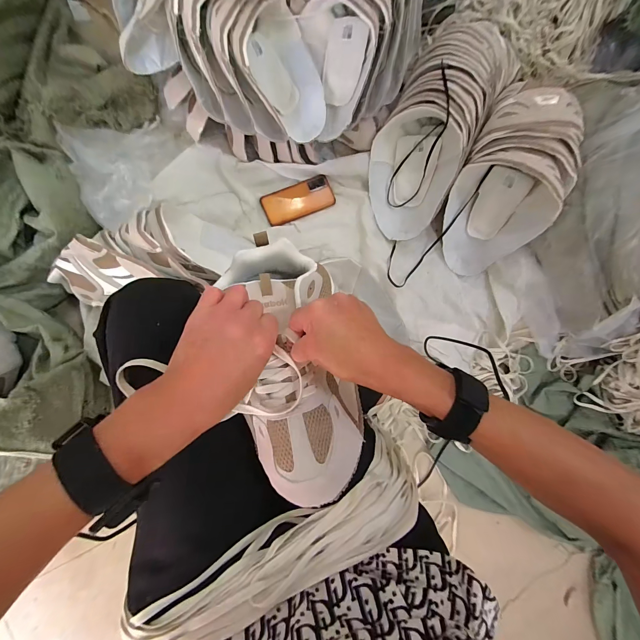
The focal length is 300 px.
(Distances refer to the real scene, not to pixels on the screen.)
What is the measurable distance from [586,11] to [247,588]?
114.1 centimetres

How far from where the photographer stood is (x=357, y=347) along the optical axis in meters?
0.241

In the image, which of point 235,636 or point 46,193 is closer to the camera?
point 235,636

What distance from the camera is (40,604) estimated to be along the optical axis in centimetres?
60.0

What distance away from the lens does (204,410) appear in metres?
0.208

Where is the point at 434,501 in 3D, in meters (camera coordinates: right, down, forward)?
(0.252, 0.401, 0.667)

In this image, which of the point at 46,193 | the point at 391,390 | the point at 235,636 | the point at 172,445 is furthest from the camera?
the point at 46,193

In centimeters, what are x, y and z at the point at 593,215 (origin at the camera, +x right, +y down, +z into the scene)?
(50.8, -19.4, 56.2)

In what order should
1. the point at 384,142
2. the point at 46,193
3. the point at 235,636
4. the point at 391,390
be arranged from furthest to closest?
the point at 384,142, the point at 46,193, the point at 235,636, the point at 391,390

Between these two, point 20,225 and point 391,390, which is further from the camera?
point 20,225

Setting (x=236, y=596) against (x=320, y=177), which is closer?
(x=236, y=596)

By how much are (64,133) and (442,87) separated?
76.1 centimetres

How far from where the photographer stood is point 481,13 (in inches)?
25.32

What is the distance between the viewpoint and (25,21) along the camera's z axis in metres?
0.590

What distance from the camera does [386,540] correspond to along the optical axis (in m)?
0.294

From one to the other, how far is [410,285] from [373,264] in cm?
10.0

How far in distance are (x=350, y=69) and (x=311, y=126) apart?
0.404 feet

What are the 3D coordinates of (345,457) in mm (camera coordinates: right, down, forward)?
(25, 135, 298)

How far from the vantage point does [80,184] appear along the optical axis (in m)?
0.596

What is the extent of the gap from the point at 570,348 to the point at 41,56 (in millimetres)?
1285

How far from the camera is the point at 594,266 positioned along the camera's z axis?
0.586 metres

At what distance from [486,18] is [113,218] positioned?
0.886m

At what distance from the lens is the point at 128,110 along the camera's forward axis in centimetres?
66.7
